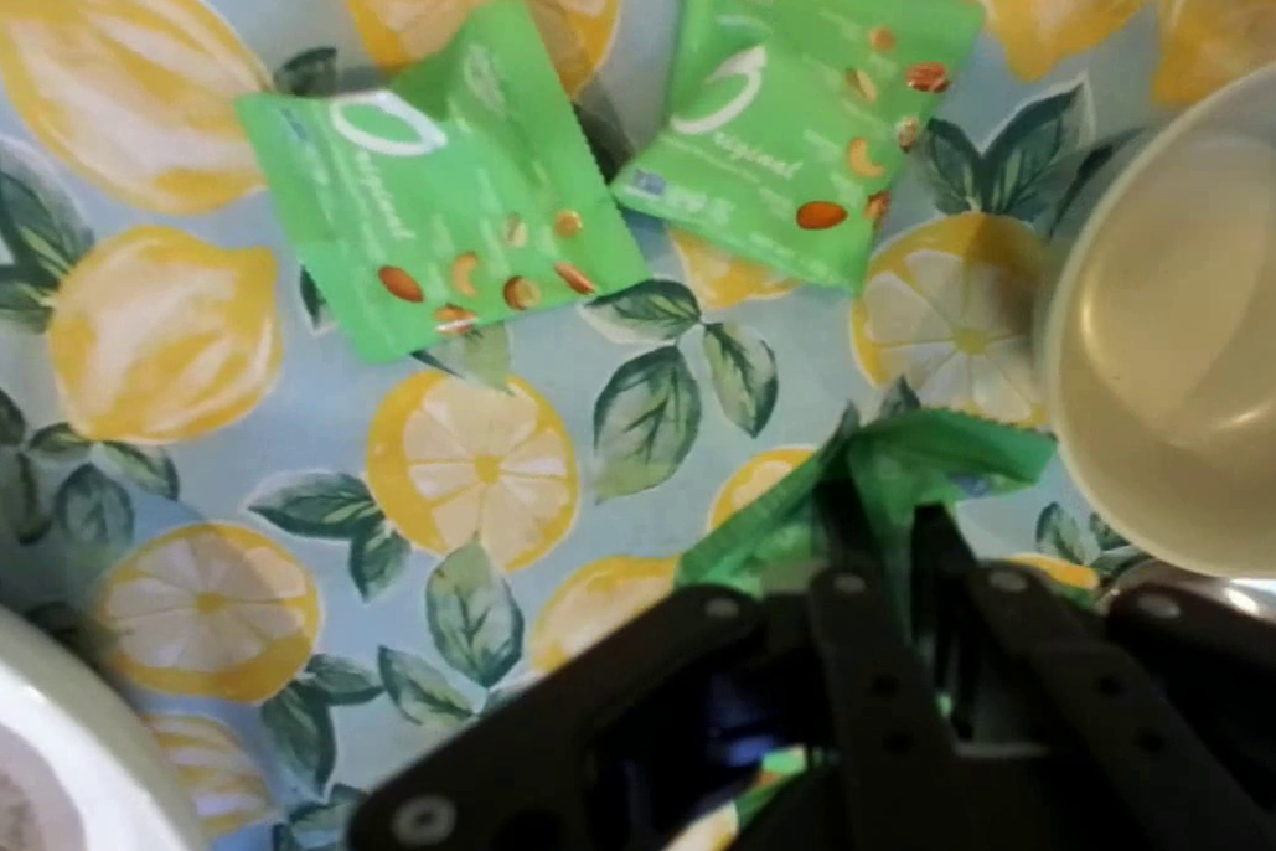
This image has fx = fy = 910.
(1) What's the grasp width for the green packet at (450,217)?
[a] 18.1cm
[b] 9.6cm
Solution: [b]
